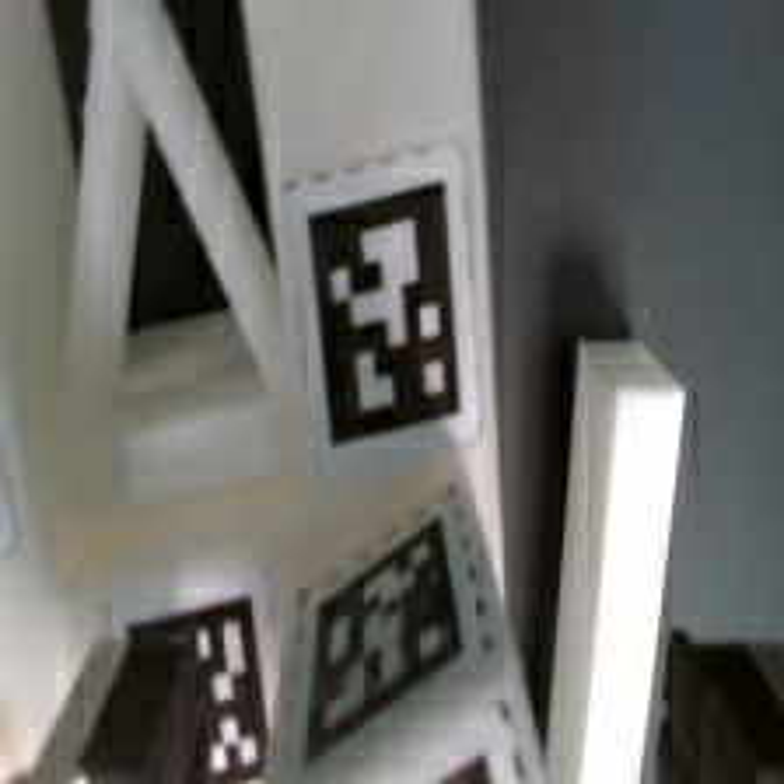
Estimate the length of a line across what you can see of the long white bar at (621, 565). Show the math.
Physical span ~ 3.1 cm
Edge pixels: (566, 561), (663, 569)
Span in pixels = sqrt((663 - 566)**2 + (569 - 561)**2) = 97 px
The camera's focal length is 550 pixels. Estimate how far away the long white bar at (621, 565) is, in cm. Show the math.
Distance from the camera = focal length * physical span / span in pixels = 550 * 3.1 / 97 = 17.6 cm
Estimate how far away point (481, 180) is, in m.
0.077
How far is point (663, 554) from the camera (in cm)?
16.9
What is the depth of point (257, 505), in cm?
8.7
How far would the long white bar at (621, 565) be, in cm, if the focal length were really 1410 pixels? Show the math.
Distance from the camera = focal length * physical span / span in pixels = 1410 * 3.1 / 97 = 45.1 cm
